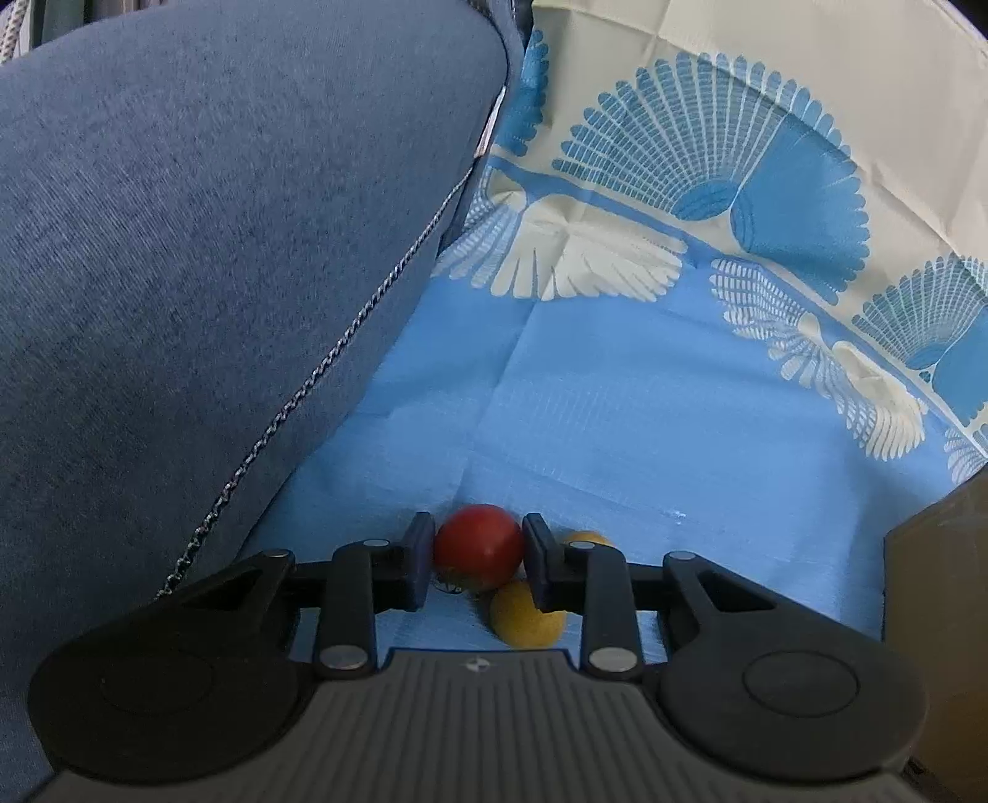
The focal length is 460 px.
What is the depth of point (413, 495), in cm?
18.7
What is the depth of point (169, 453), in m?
0.099
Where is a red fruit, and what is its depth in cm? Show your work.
Pixel: (478, 547)
Endpoints: (478, 504), (478, 591)
Size in the image = 591 - 504 = 87 px
True size: about 2.9 cm
Distance = focal length * true size / size in the image = 460 * 2.9 / 87 = 15.3 cm
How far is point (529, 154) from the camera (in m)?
0.311
